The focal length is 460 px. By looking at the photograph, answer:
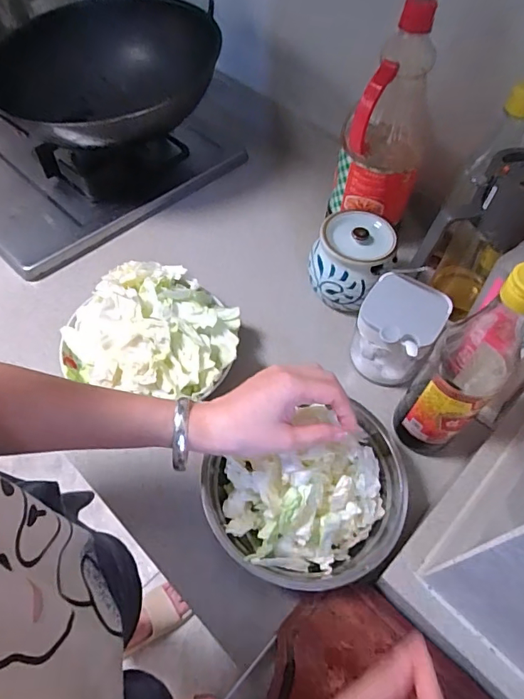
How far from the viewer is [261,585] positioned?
0.431 metres

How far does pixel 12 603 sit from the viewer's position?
0.854 feet

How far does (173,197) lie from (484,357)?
1.721 feet

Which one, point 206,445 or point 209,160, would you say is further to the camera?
point 209,160

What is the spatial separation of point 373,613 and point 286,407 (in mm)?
201

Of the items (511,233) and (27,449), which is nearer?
(27,449)

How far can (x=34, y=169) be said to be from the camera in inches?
28.92

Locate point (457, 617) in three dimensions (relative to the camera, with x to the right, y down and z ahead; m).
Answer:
(0.158, 0.216, 0.373)

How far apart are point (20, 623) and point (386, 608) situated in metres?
0.288

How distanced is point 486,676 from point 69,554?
1.087ft

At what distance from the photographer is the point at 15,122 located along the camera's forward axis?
0.585m

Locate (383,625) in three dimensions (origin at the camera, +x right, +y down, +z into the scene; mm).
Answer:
(102, 232, 390)

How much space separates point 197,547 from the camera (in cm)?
44.9

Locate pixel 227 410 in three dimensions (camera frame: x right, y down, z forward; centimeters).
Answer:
(-2.6, 4.6, 35.1)

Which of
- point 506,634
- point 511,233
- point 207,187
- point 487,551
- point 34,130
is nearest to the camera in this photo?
point 487,551

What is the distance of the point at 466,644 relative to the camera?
367 millimetres

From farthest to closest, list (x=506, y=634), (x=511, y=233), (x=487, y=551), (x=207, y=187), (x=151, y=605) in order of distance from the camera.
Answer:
1. (x=151, y=605)
2. (x=207, y=187)
3. (x=511, y=233)
4. (x=506, y=634)
5. (x=487, y=551)

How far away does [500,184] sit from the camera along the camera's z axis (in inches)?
17.79

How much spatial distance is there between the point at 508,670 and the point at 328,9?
937 millimetres

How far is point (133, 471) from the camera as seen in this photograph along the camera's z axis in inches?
19.06

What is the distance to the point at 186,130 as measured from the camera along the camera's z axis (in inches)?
30.80

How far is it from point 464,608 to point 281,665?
15.3cm
